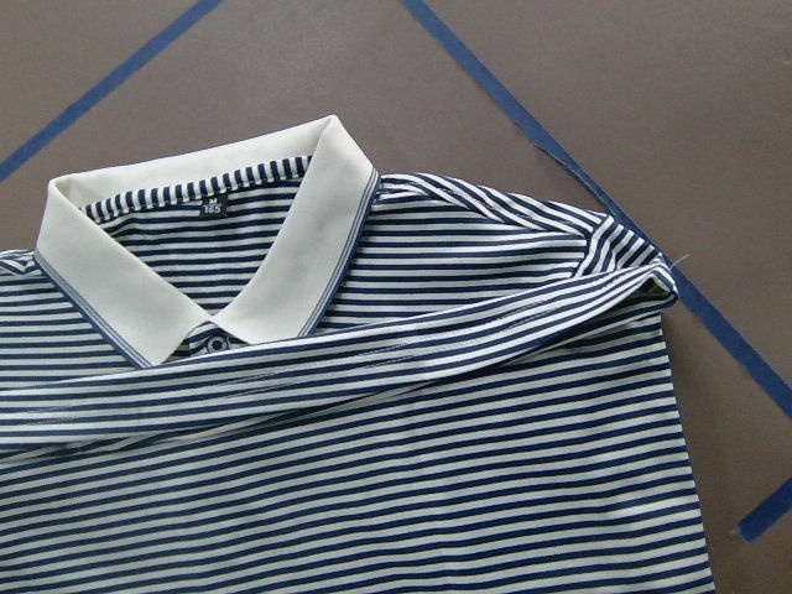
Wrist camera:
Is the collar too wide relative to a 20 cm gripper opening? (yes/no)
no

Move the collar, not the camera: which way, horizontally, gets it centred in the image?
right

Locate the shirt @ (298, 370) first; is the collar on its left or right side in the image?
left

